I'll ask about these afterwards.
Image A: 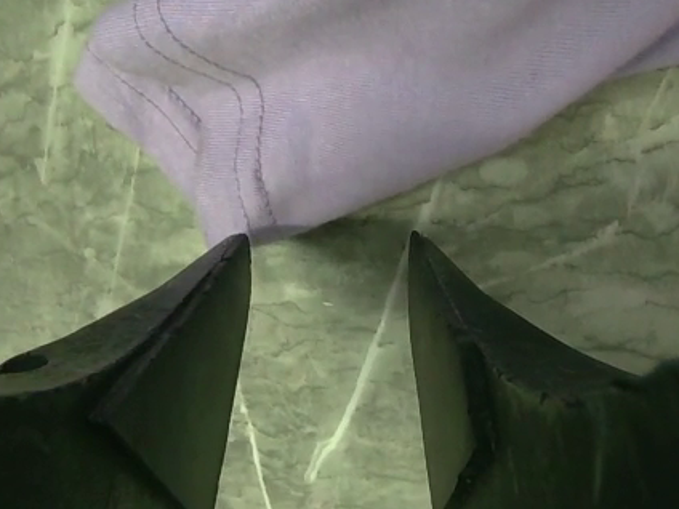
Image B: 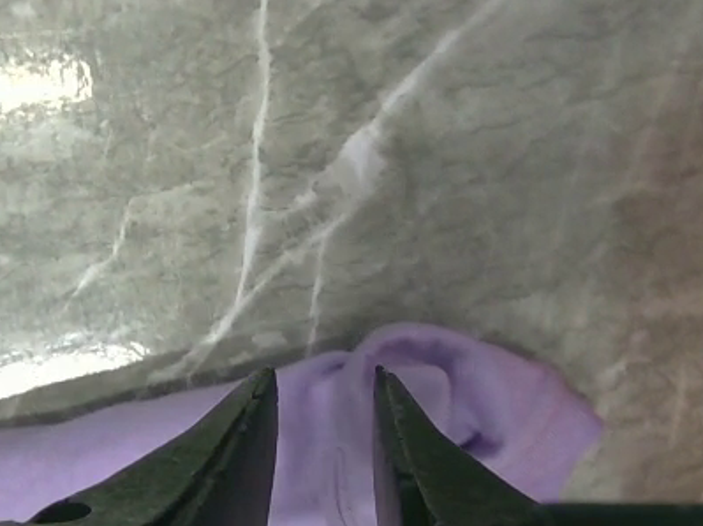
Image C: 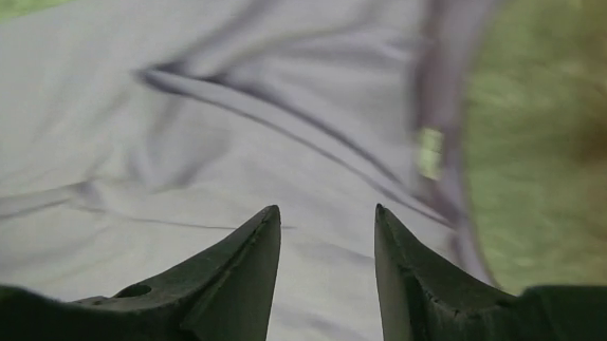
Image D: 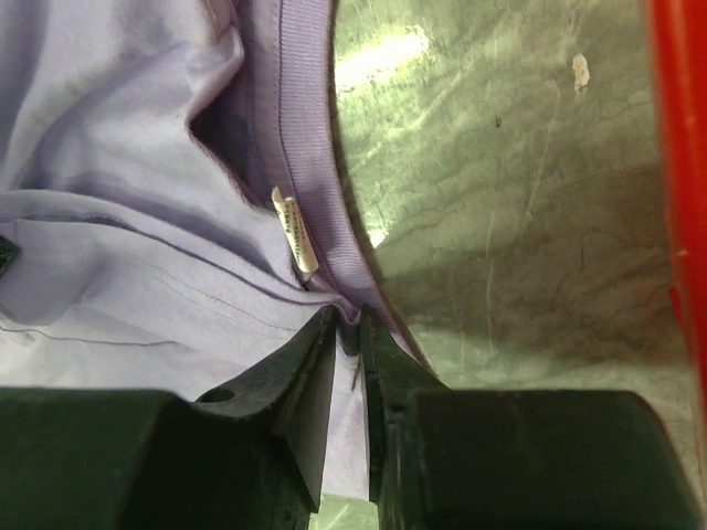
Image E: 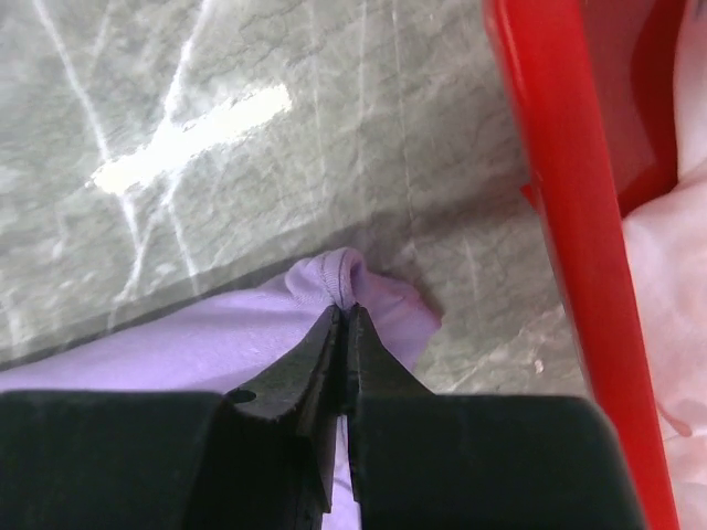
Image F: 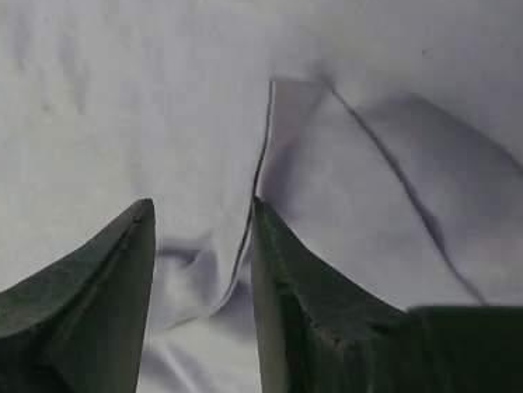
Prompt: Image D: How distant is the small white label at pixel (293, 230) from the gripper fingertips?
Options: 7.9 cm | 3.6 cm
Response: 3.6 cm

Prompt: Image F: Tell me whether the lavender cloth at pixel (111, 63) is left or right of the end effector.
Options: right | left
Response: left

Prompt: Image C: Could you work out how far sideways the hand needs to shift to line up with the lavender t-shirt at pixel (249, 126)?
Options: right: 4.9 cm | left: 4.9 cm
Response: left: 4.9 cm

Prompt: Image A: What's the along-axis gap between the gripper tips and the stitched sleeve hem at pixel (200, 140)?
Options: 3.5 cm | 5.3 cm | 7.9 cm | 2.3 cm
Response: 2.3 cm

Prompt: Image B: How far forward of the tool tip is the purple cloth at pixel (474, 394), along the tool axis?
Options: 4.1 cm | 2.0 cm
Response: 2.0 cm

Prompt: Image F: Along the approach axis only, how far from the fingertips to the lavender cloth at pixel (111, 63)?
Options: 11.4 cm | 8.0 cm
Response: 8.0 cm

